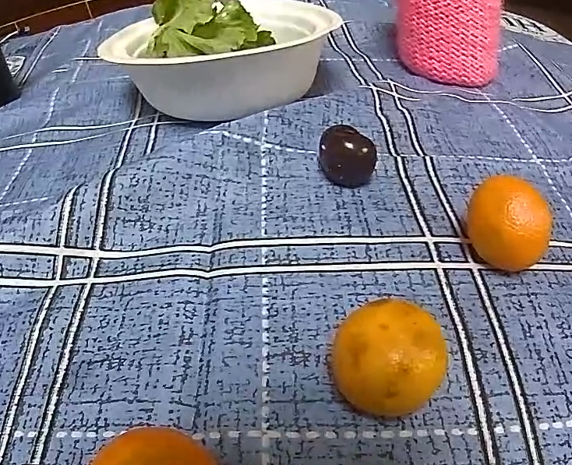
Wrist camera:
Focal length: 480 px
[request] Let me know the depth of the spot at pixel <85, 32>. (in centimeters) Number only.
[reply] 48.7
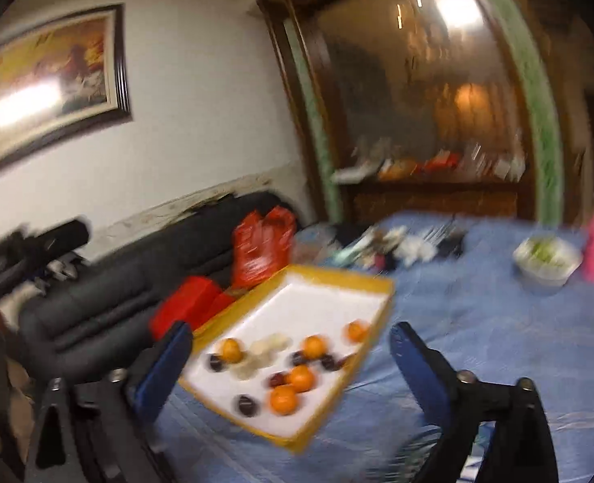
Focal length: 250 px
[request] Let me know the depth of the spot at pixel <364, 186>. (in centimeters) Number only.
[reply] 144.8
